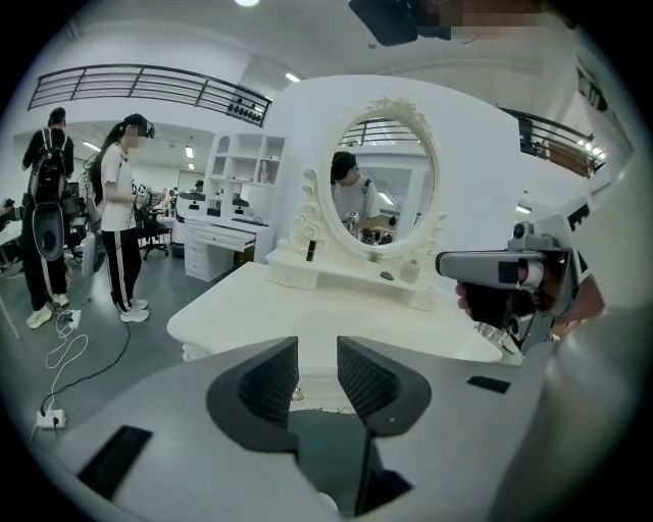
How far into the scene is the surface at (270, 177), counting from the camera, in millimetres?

1784

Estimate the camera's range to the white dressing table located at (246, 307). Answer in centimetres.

36.2

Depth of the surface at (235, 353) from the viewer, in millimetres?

78

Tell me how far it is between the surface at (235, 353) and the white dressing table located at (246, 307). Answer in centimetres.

32.6

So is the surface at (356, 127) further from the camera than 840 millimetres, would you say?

No.

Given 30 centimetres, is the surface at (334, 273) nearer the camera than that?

No.

